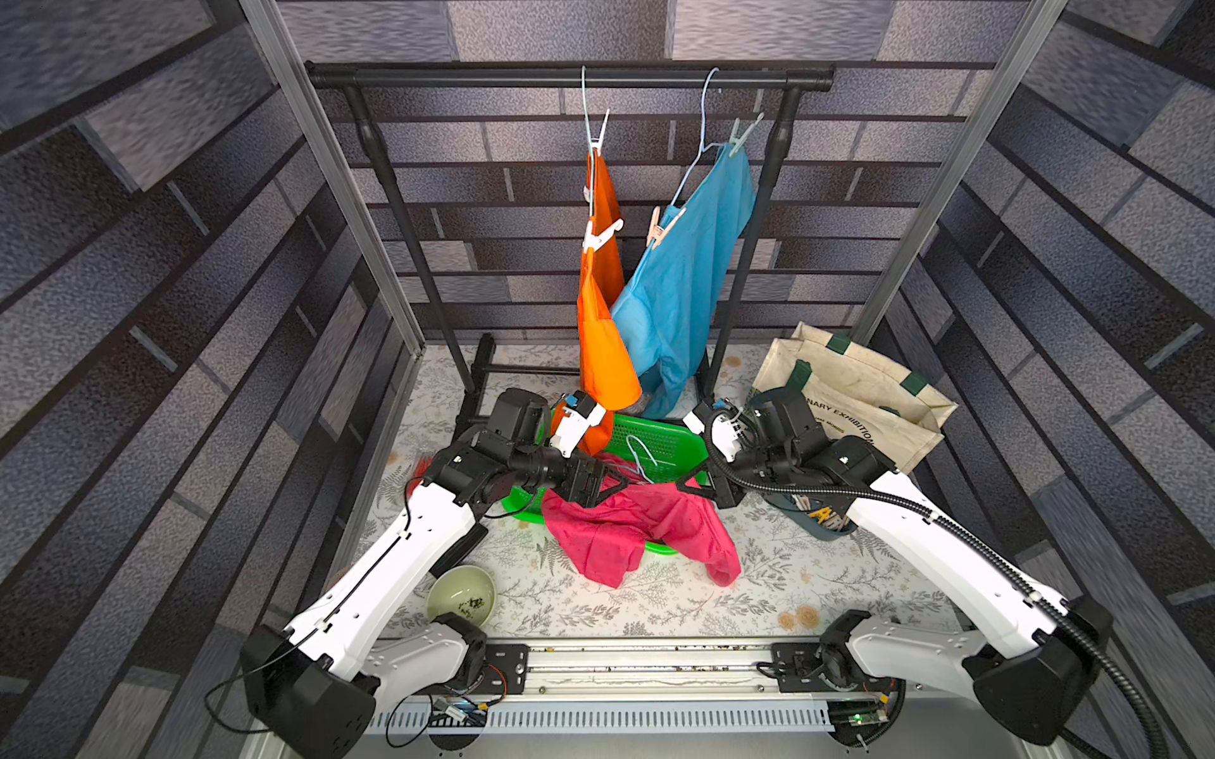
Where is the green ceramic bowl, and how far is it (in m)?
(457, 591), 0.817 m
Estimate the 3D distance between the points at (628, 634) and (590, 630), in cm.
6.6
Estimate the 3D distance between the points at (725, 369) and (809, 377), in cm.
31.9
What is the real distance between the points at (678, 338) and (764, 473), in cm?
28.3
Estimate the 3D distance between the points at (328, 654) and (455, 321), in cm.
93.2
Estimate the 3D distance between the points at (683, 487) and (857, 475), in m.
0.257
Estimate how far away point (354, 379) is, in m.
0.989
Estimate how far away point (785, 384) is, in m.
0.941
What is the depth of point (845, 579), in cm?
85.1
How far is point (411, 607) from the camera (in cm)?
81.9
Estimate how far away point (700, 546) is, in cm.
71.0
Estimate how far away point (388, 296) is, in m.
1.119
